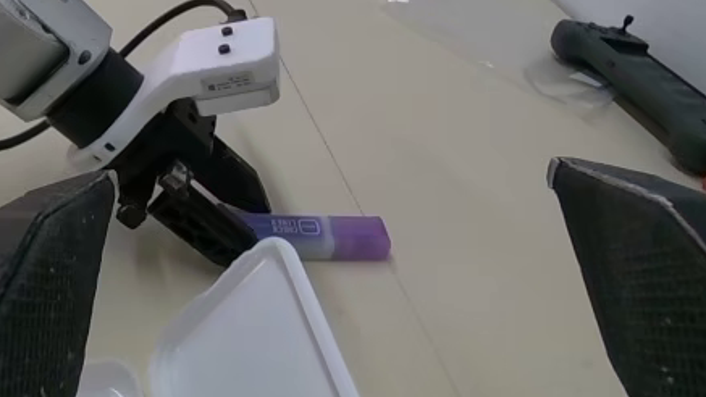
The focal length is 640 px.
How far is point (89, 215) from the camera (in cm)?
9.1
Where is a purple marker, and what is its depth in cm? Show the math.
Pixel: (341, 239)
Edges: (312, 260), (313, 217)
Apparent size = sqrt((313 - 312)**2 + (260 - 217)**2) = 43 px
Physical size ~ 2.5 cm
Distance = focal length * physical size / apparent size = 640 * 2.5 / 43 = 37.2 cm
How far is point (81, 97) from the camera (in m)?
0.307
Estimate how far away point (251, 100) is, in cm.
31.7
